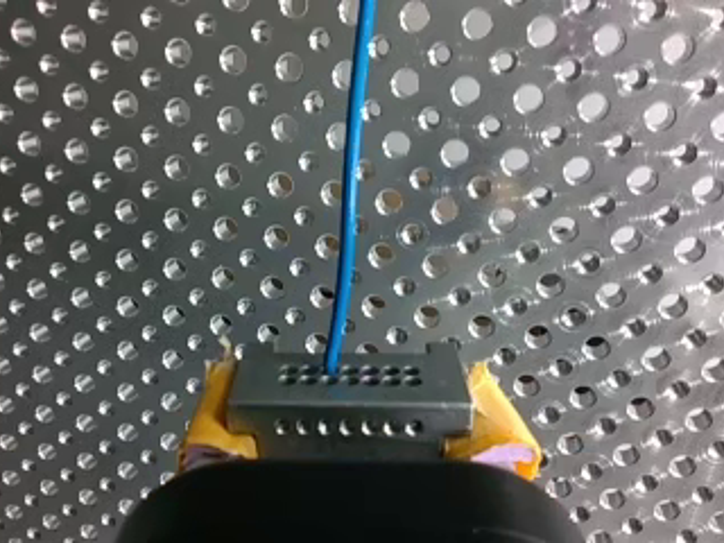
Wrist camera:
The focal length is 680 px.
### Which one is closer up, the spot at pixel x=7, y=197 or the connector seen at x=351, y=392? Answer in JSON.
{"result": "connector seen at x=351, y=392"}

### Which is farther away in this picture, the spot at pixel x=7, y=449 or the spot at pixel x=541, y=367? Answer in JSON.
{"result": "spot at pixel x=7, y=449"}

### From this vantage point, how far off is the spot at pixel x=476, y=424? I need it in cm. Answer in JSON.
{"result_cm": 11.6}

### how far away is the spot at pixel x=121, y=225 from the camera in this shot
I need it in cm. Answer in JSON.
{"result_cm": 26.4}

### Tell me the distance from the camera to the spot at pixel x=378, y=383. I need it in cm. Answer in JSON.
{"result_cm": 11.9}

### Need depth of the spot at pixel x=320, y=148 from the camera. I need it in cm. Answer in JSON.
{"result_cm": 24.0}

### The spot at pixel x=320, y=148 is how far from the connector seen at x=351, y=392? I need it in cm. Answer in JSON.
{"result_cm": 14.0}

